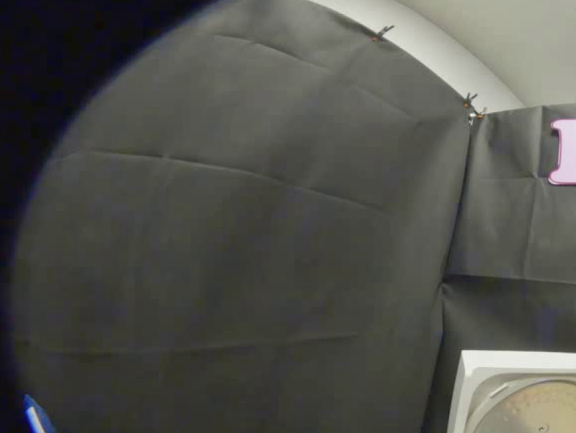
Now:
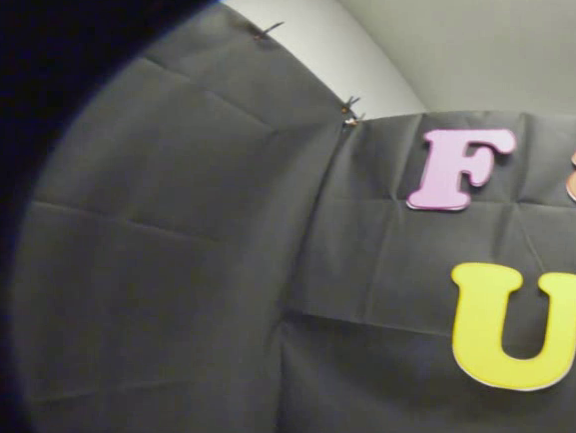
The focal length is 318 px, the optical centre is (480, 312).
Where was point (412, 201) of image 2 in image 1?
[553, 178]
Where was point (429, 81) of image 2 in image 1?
[523, 77]
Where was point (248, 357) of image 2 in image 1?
[413, 312]
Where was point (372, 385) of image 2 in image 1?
[532, 334]
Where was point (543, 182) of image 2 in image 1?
out of view
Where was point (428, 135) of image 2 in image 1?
[555, 124]
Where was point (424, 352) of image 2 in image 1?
out of view
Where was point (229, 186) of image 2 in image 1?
[390, 164]
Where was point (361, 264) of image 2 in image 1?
[517, 231]
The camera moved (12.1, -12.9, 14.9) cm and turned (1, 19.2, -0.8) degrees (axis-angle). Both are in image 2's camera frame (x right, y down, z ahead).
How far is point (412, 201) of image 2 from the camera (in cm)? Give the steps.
Match in image 1: (553, 178)
Lens distortion: too large to triangulate
Depth: about 87.4 cm
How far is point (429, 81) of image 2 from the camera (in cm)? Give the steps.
Match in image 1: (523, 77)
Lens distortion: too large to triangulate
Depth: about 190.2 cm
